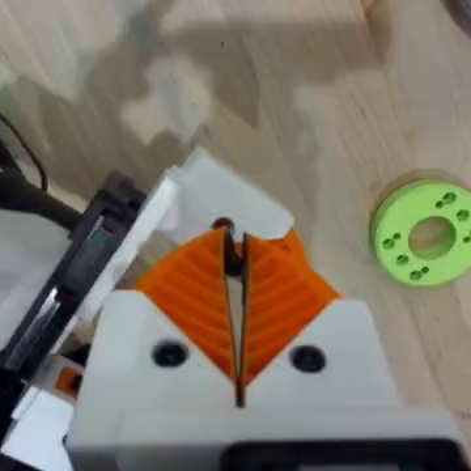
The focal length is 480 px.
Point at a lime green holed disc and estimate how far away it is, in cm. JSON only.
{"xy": [431, 221], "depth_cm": 39.0}
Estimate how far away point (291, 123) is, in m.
0.37
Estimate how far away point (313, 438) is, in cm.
9.4
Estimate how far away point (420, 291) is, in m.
0.42
